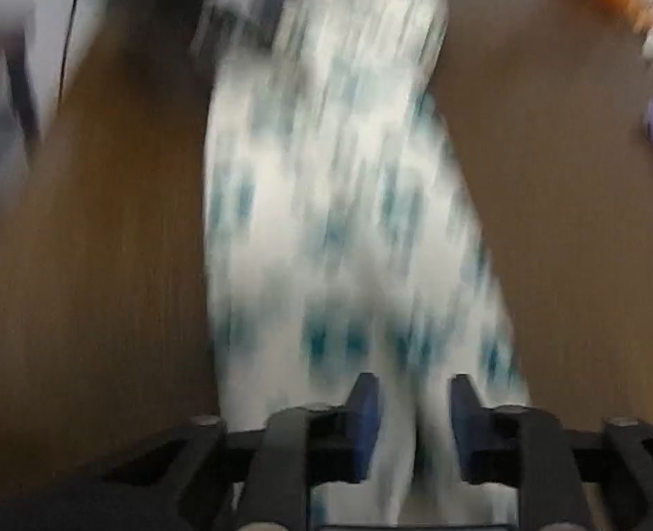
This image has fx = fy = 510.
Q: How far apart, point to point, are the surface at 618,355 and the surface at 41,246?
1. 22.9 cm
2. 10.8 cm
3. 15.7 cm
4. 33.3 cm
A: 4.
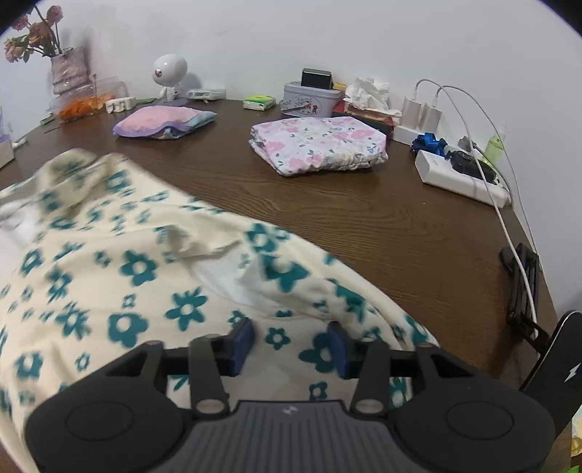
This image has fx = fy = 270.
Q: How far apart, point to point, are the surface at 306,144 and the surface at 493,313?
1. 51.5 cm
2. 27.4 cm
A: 2.
